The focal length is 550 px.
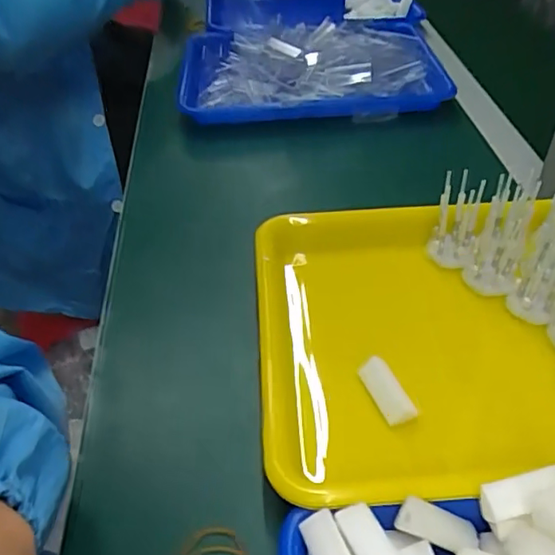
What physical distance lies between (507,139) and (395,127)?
0.383 metres

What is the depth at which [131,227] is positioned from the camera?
81.1 cm

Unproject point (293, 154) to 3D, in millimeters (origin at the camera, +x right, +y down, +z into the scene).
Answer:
(19, -142, 639)

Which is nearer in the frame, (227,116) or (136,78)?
(227,116)

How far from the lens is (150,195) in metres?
0.747

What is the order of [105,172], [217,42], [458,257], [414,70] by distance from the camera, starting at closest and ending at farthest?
[458,257], [414,70], [217,42], [105,172]

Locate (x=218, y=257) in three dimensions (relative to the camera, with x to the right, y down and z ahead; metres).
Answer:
(-0.083, -0.029, 0.775)

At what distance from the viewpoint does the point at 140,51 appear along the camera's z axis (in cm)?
108.5

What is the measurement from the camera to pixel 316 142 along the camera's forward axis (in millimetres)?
668

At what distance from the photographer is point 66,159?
91.9cm

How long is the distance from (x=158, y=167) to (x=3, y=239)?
567 millimetres

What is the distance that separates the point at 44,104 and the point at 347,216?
64.0 cm

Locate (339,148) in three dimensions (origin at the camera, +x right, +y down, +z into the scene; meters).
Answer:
(0.074, -0.153, 0.662)

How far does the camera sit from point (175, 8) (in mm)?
1122

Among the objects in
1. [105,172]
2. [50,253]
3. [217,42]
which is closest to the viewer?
[217,42]

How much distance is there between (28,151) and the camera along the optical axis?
36.85 inches

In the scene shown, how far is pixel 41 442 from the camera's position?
279mm

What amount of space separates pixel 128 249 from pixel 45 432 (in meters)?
0.581

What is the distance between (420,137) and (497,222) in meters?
0.245

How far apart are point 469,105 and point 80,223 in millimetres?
693

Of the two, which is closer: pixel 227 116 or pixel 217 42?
pixel 227 116

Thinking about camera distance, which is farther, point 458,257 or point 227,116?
point 227,116

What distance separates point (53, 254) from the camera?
1.075 metres
